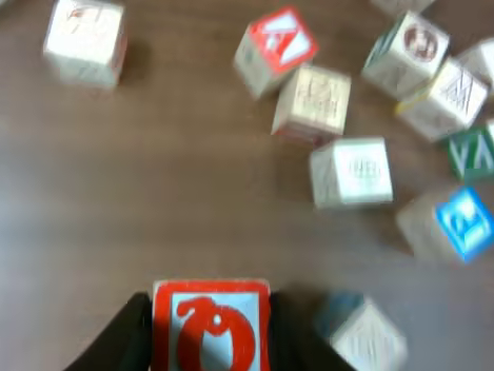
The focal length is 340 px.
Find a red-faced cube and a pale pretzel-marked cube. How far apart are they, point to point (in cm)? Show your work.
Red-faced cube: pixel (278, 45), depth ≈ 18.0 cm
Pale pretzel-marked cube: pixel (409, 49), depth ≈ 19.1 cm
Difference in the image plane ≈ 7.6 cm
Depth difference = 19.1 − 18.0 = 1.1 cm
Straight-line distance = √(difference in the image plane² + depth difference²) = √(7.6² + 1.1²) = 7.7 cm
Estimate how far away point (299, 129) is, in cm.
18.7
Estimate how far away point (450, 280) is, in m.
0.209
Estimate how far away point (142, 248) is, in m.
0.180
